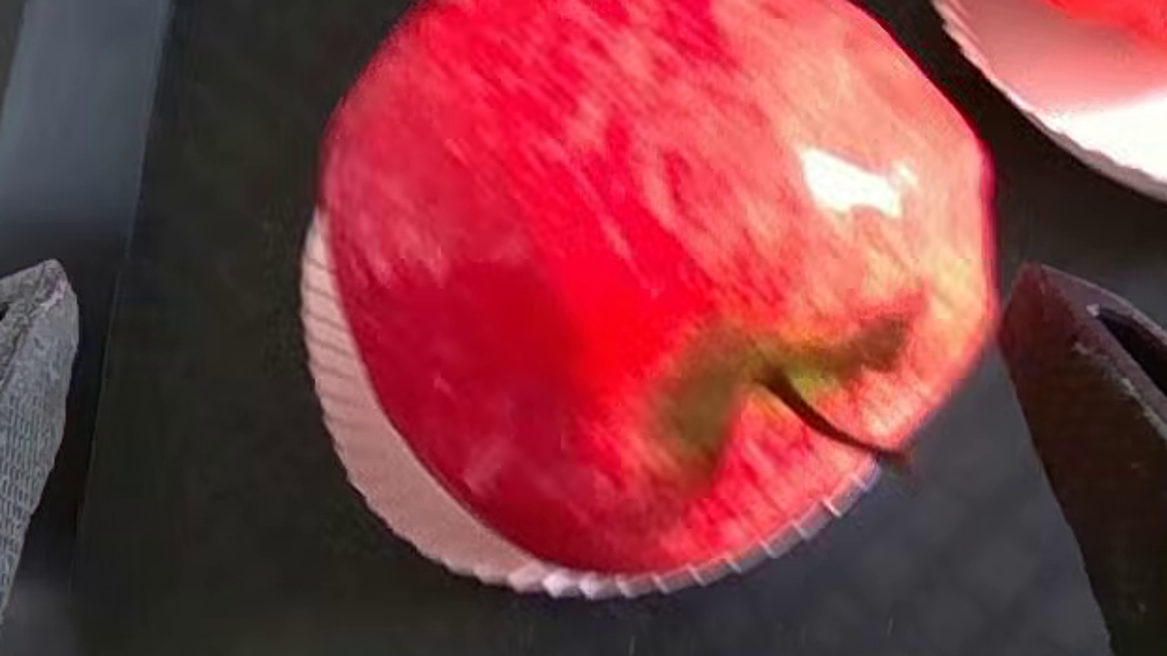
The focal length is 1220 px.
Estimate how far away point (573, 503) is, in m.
0.139
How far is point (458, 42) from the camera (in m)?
0.138
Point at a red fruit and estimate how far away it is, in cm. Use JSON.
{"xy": [653, 199], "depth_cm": 12.5}
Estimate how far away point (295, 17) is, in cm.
26.0
